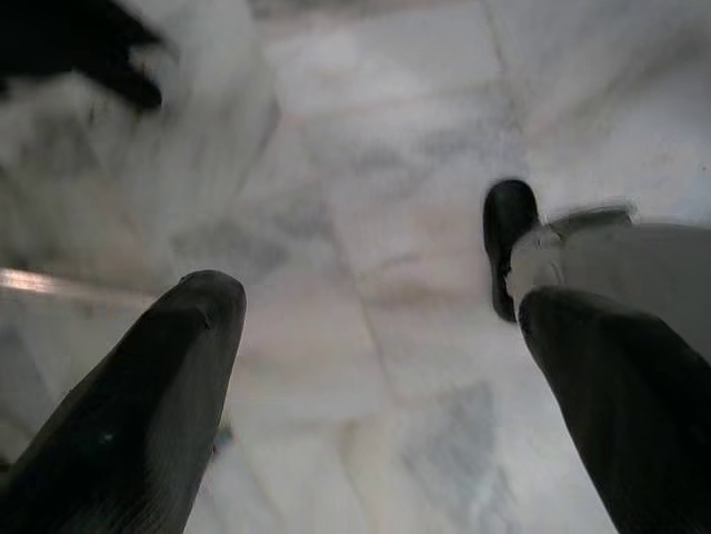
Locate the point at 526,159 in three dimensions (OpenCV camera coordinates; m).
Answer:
(0.219, -0.142, 0.590)

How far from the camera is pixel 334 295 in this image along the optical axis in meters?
0.656

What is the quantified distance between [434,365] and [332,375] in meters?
0.152

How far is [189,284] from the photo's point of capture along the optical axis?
8.8 cm

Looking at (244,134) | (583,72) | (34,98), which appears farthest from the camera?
(34,98)

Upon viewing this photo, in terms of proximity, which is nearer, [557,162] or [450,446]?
[557,162]

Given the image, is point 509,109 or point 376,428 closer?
point 509,109

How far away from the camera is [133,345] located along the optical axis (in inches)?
2.56

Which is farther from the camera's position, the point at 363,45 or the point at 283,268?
the point at 283,268

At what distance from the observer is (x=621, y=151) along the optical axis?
1.887 ft

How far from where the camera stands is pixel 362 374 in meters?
0.667

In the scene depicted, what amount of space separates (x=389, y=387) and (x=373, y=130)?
368 millimetres

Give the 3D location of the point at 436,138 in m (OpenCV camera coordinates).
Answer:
(0.103, -0.173, 0.603)

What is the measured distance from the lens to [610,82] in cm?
56.6

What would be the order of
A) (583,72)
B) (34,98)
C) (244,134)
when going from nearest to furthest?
(583,72)
(244,134)
(34,98)

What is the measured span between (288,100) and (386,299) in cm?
31.2

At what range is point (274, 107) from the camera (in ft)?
2.073

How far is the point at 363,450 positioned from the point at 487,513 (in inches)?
8.11

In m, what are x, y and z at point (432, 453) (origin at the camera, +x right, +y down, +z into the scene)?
(0.109, 0.276, 0.669)

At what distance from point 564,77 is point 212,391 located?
2.060 ft

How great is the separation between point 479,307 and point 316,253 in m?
0.243

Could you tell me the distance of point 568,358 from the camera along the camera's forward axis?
84 millimetres

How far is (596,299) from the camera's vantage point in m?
0.083
